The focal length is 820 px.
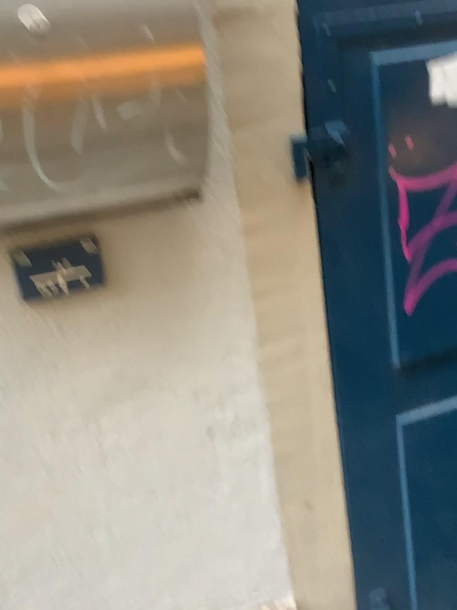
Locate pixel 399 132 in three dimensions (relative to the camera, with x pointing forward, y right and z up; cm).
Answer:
(120, 25, 26)

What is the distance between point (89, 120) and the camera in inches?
37.2

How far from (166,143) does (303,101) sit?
0.25 meters

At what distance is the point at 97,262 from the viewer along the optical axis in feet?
3.61

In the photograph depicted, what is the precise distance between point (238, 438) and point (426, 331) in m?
0.35

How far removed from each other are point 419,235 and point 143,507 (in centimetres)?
59

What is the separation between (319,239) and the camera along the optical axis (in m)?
1.21

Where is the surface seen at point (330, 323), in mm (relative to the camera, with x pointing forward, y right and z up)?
(1255, 157, -29)

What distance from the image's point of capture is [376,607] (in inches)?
56.8

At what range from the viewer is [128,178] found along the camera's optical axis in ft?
3.33

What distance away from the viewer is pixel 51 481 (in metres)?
1.17

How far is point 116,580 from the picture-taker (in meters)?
1.25

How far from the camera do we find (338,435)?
132 centimetres

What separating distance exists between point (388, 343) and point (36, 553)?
0.61 meters

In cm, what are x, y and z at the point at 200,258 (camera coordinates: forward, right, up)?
(115, -4, 7)

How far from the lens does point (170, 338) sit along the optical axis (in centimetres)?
117

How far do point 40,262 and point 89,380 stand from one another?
18 cm
